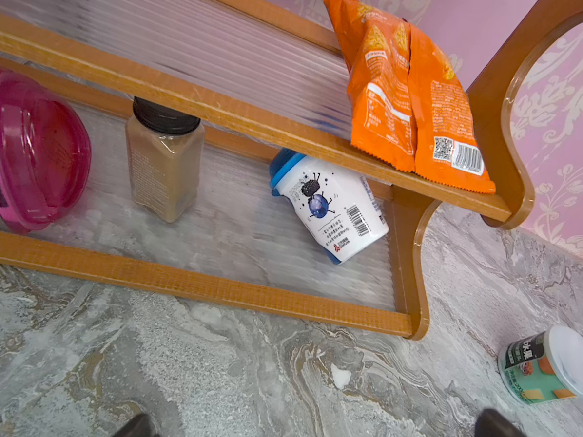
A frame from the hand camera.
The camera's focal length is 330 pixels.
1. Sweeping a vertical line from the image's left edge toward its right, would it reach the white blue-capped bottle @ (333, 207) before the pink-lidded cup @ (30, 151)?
no
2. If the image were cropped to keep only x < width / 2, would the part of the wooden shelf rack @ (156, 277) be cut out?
no
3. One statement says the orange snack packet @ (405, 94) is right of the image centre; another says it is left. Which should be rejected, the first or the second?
the second
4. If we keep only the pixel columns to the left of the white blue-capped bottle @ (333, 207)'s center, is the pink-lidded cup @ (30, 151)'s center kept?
yes
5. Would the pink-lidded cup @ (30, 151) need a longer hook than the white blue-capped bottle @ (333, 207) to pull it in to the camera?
no
